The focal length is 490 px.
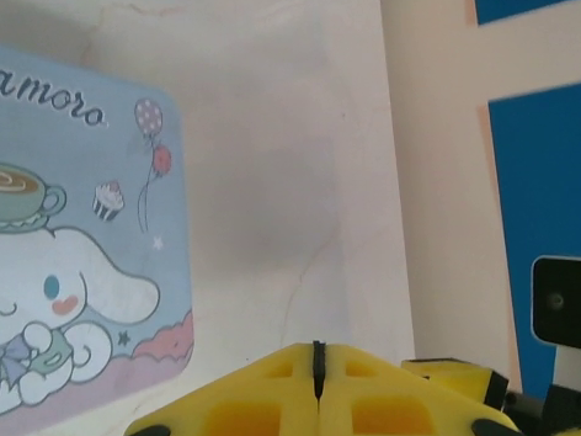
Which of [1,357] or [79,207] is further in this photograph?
[79,207]

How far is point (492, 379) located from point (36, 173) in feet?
0.69

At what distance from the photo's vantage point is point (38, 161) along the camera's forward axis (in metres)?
0.17

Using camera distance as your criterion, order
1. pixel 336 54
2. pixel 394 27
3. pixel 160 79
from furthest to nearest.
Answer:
pixel 394 27 → pixel 336 54 → pixel 160 79

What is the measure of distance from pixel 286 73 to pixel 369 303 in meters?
0.27

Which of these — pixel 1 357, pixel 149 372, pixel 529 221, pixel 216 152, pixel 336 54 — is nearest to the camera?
pixel 1 357

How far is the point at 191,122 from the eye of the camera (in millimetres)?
346

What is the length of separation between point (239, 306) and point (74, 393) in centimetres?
19.8

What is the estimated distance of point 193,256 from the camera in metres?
0.34

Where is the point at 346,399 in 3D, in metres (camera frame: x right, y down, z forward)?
(0.008, 0.026, 0.071)

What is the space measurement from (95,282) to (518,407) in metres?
0.20

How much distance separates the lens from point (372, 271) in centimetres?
57.3

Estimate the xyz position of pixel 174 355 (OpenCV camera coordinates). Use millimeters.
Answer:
(-50, 59, 215)

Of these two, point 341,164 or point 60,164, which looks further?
point 341,164

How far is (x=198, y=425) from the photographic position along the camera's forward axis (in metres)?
0.07

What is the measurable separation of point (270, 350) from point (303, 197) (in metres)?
0.14

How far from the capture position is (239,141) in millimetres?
390

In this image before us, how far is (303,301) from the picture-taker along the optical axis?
444 millimetres

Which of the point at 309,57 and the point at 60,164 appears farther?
the point at 309,57

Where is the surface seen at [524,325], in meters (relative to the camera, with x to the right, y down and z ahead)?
(0.310, 0.142, 0.631)

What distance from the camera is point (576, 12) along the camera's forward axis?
0.60 m

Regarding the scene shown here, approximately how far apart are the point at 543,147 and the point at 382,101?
0.22m

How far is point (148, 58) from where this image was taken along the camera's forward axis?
1.040 feet
